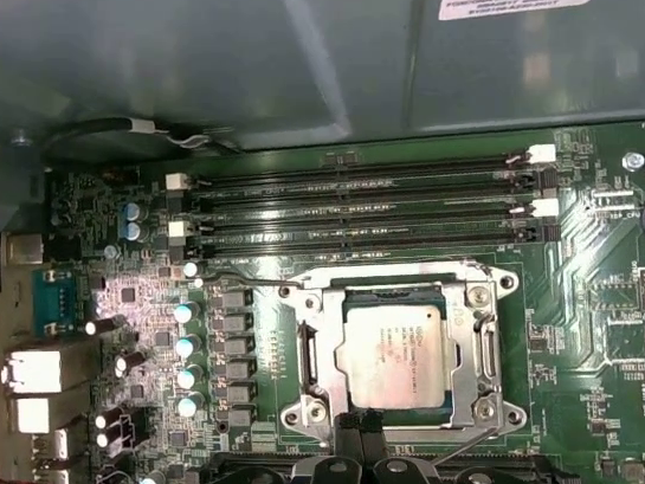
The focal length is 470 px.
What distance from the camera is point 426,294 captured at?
0.641ft

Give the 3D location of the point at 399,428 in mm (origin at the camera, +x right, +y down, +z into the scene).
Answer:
(33, 79, 199)

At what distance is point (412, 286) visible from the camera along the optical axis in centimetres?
19.6

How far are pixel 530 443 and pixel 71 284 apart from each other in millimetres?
216

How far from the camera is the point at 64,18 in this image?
9.6cm

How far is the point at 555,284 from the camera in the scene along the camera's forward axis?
192 millimetres

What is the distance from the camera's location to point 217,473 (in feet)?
0.677

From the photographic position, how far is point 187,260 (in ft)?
0.697

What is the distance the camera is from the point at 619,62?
0.130 m

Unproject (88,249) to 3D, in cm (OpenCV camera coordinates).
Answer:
(-11.2, 0.3, 22.2)

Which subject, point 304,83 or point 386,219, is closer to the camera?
point 304,83

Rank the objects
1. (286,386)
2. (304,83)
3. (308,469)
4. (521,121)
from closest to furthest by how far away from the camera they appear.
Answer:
(308,469), (304,83), (521,121), (286,386)

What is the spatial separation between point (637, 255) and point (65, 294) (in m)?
0.250

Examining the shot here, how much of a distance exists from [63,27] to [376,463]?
0.125 meters

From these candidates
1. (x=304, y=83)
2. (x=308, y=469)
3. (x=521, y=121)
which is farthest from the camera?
(x=521, y=121)

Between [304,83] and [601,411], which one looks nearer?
[304,83]

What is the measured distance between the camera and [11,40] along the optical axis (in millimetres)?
104

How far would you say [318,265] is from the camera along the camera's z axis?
8.10 inches

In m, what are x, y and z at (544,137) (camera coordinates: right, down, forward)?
(0.092, -0.043, 0.192)

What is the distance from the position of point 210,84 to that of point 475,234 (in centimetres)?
12.1

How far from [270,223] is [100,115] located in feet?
0.263

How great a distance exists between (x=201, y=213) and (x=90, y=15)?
116mm
